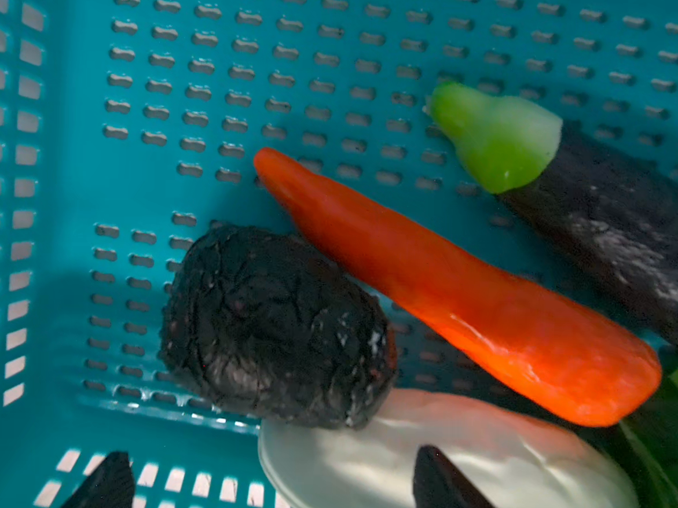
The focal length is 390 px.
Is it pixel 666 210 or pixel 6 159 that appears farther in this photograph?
pixel 666 210

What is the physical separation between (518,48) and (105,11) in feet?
0.500

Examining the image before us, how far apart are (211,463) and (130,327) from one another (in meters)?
0.061

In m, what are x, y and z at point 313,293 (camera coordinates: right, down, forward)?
(-0.008, 0.010, 0.108)

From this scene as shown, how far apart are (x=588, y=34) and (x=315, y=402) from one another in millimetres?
154

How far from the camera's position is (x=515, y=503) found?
0.439ft

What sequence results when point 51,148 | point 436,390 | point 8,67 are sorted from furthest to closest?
point 436,390
point 51,148
point 8,67

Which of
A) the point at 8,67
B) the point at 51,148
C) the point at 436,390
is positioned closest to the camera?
the point at 8,67

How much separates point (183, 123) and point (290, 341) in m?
0.092

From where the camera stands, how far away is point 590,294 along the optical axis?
17.4cm

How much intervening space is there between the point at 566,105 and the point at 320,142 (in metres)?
0.090

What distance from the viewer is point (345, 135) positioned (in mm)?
151

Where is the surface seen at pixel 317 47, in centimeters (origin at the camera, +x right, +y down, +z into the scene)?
(-0.9, -7.1, 14.5)

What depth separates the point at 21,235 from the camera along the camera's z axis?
0.403ft

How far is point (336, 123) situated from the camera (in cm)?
15.0

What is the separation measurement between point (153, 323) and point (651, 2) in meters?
0.215

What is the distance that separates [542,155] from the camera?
0.443 ft

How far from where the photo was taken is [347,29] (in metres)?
0.146

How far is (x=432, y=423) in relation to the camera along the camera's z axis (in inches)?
5.36

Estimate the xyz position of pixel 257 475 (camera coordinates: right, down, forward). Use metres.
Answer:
(-0.034, 0.083, 0.155)

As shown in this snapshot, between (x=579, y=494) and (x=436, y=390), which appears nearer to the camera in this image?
(x=579, y=494)

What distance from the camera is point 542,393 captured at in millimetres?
136

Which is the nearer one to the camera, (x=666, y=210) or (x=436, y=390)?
(x=666, y=210)
